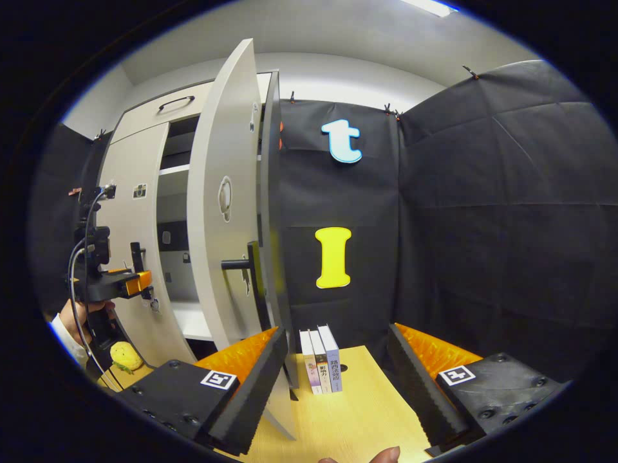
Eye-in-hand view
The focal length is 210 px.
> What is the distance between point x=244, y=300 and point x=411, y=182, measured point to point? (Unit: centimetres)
92
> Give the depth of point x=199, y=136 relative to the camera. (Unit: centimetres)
14
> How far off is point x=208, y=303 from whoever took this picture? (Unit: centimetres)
14
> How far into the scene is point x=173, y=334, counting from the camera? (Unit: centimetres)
33
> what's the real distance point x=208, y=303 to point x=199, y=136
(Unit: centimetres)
15
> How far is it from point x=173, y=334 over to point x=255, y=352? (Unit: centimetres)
39
